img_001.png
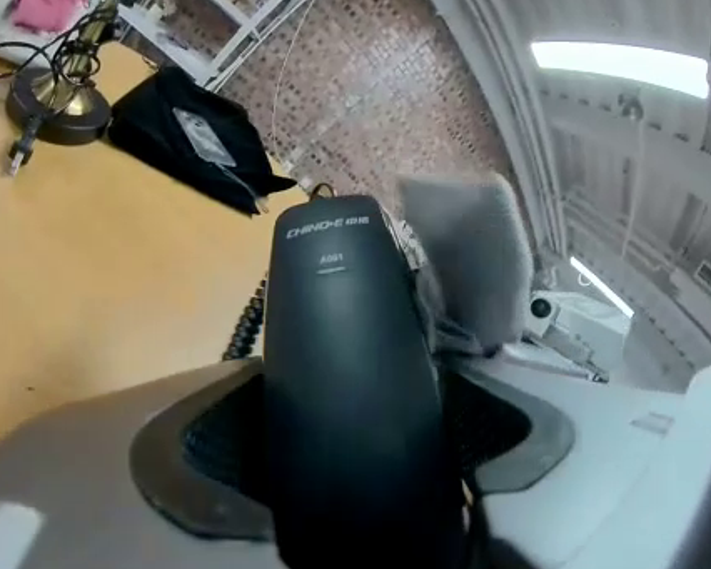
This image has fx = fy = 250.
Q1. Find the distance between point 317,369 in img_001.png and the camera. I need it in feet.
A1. 0.3 ft

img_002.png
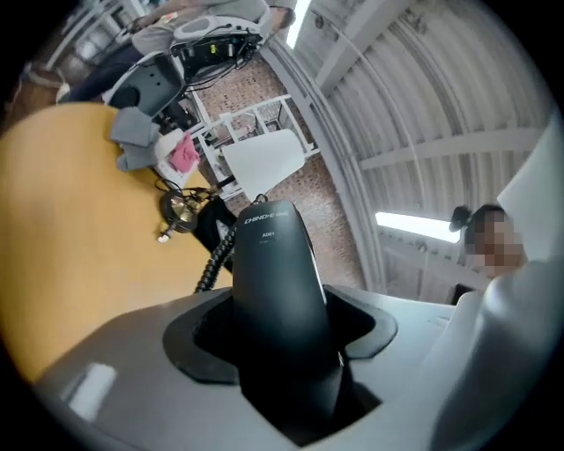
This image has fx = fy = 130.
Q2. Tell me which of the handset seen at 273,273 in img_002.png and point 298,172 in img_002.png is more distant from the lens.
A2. point 298,172 in img_002.png

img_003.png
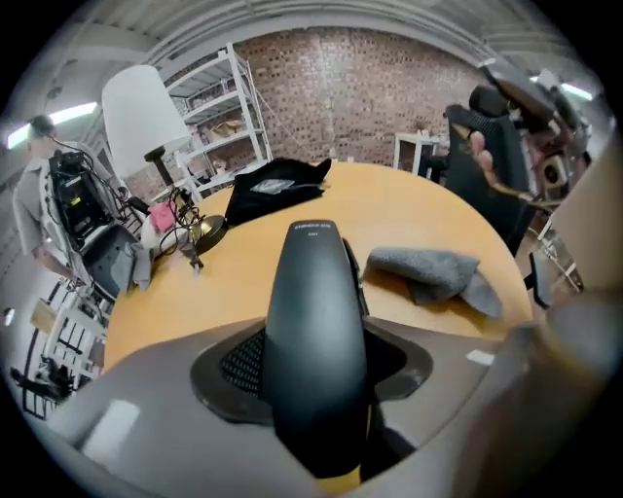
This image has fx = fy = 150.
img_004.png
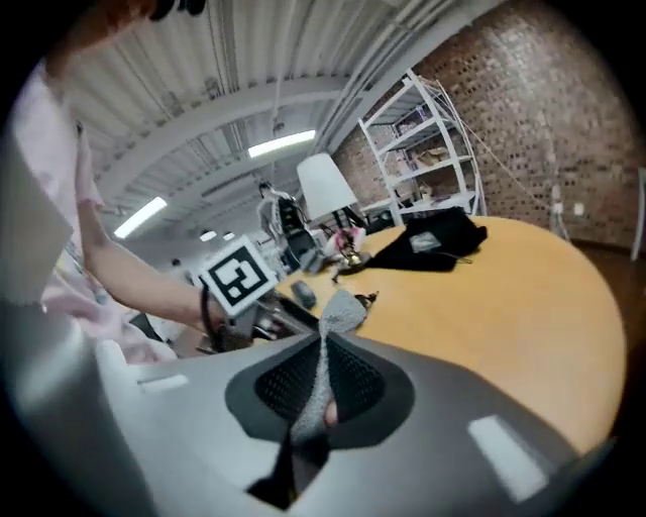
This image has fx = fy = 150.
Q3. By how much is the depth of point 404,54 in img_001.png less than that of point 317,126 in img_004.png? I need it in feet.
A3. 4.3 ft

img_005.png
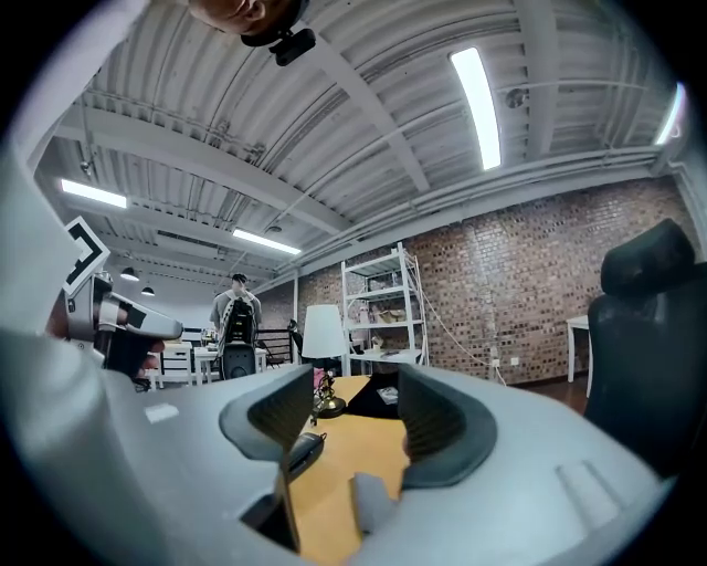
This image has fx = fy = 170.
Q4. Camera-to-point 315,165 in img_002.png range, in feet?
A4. 7.8 ft

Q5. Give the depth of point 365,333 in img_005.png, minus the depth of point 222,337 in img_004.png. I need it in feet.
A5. 8.8 ft

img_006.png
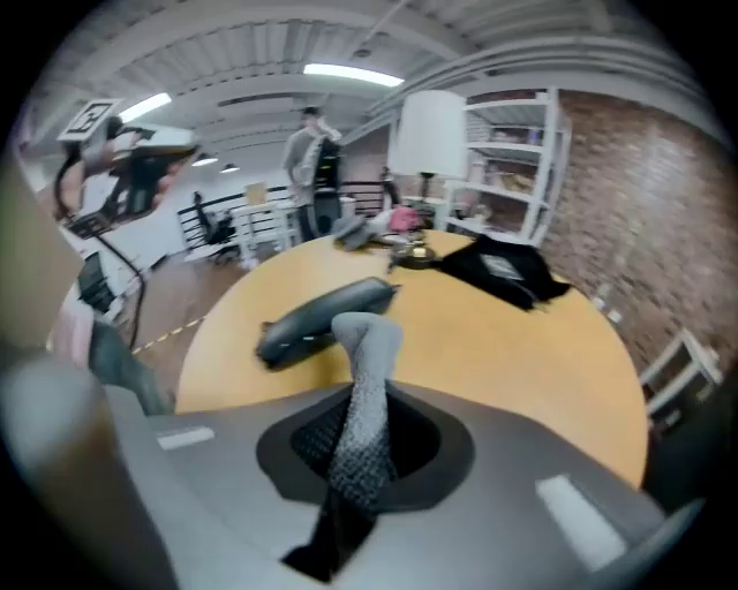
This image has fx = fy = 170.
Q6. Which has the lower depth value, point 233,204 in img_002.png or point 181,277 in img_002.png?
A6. point 181,277 in img_002.png

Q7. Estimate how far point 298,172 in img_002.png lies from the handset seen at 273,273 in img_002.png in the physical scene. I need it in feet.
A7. 8.2 ft

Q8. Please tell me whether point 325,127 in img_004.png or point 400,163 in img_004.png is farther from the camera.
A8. point 325,127 in img_004.png

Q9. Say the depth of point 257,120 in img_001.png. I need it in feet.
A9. 5.8 ft

